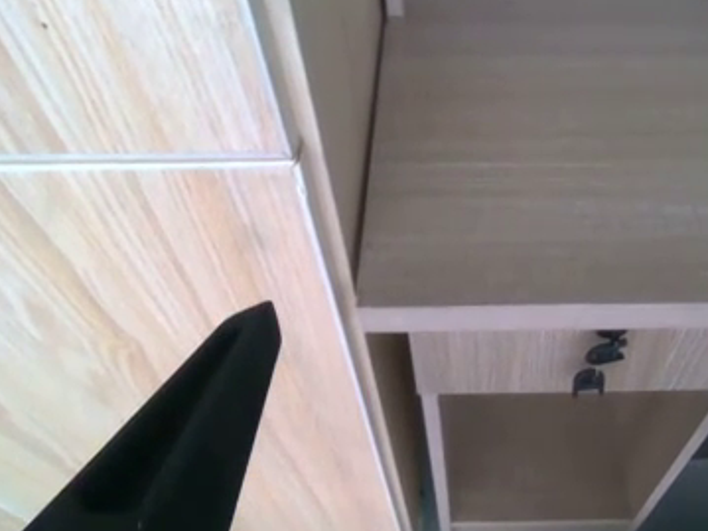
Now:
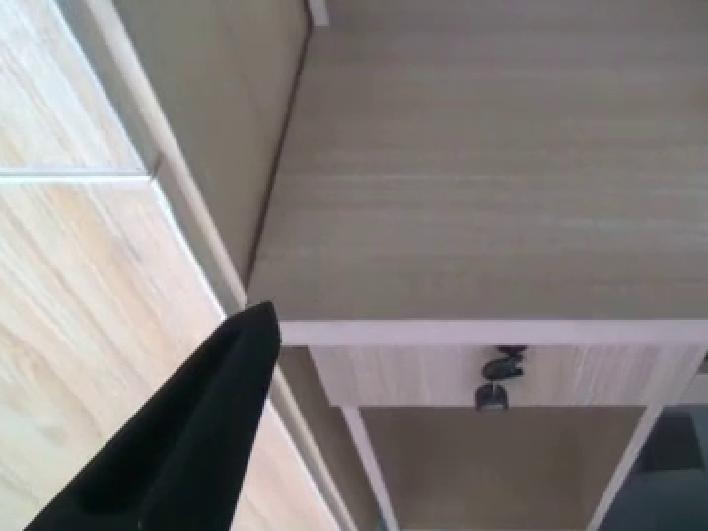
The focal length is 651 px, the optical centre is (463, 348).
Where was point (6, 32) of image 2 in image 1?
[186, 18]
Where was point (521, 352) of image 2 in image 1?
[623, 336]
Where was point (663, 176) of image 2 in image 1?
out of view
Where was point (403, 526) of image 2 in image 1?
[453, 516]
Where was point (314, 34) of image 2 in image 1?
[389, 25]
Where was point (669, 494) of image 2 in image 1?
out of view
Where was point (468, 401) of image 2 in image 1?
[562, 387]
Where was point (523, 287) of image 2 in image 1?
[629, 272]
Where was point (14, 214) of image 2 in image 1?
[149, 201]
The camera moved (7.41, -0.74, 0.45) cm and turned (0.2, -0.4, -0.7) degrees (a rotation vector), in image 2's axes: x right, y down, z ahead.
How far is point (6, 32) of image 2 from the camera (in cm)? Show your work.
Match in image 1: (186, 18)
Lens distortion: small
Without the rotation = (186, 18) rotated by (-0.2, 0.4, 0.7) degrees = (196, 18)
Disparity in x = 196 - 6 = 190 px
Pixels from centre = 196 - 463 = -267 px
Depth = (focal length * move right - pixels from centre * move ahead) / disparity = (651 * 7.41 - (-267) * 0.45) / 190 = (4823.91 - (-120.15)) / 190 = 4944.06 / 190 = 26.0 cm
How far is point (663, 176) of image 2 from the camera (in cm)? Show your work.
Match in image 1: out of view, so can't triangulate
Estimated depth ~ 48.3 cm
